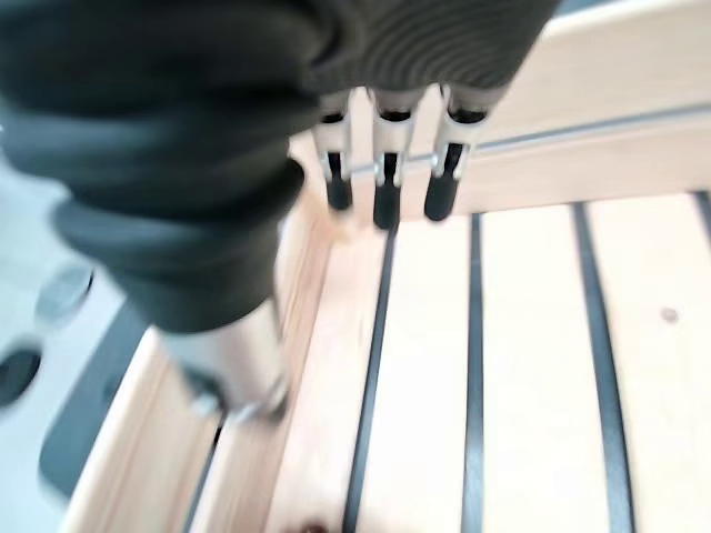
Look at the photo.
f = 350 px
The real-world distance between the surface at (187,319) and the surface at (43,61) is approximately 0.043 m.
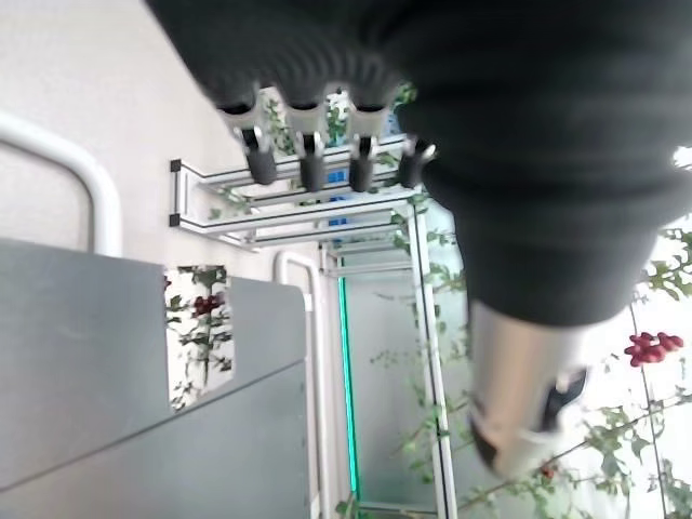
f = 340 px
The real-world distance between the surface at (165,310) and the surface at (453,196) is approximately 0.311 m.
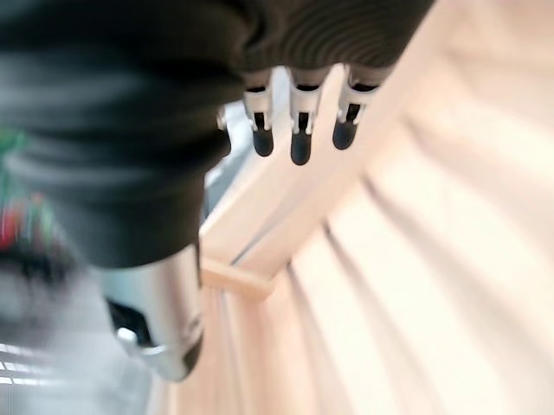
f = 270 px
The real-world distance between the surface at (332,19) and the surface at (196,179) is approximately 0.045 m.
